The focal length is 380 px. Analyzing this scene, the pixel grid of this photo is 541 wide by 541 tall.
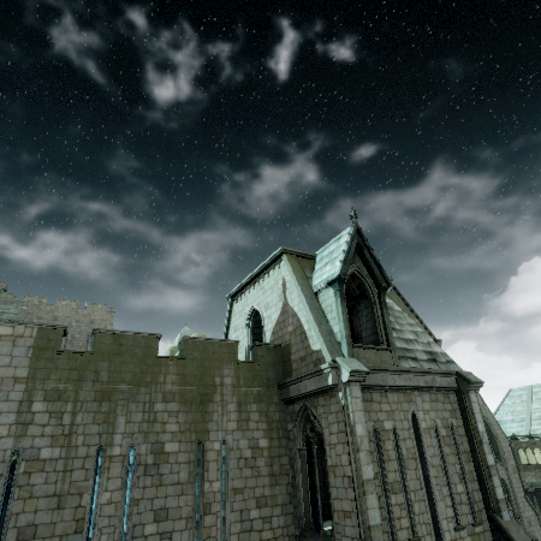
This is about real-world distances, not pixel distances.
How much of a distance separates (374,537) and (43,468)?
32.8 ft

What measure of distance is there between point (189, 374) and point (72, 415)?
3973 millimetres

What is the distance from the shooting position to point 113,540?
11.6m

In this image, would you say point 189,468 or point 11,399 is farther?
point 189,468

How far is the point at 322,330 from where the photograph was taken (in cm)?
1492

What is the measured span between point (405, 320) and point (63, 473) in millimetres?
14859

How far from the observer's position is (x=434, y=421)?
49.9 ft

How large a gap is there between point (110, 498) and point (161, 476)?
160 cm

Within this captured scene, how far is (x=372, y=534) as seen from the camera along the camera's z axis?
11350 mm

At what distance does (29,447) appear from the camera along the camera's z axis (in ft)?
37.9

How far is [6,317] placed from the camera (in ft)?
137

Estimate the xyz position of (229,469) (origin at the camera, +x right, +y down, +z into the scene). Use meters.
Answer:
(-1.46, 7.24, 13.95)

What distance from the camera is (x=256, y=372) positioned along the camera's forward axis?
16.1 metres

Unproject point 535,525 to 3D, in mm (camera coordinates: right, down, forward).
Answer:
(26596, 25663, 37183)

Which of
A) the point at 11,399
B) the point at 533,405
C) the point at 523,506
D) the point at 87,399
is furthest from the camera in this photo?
the point at 533,405

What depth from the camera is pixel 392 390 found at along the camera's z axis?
583 inches

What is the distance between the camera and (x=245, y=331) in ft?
67.6

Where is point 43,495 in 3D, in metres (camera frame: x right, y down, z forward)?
(-6.45, 6.49, 11.26)

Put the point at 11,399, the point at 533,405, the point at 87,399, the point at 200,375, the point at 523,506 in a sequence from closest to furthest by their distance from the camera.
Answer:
the point at 11,399 < the point at 87,399 < the point at 200,375 < the point at 523,506 < the point at 533,405

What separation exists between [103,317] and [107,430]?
3923 centimetres

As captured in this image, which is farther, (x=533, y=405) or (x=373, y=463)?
(x=533, y=405)

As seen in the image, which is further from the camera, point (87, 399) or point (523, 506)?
point (523, 506)

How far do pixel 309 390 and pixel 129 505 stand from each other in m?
6.89
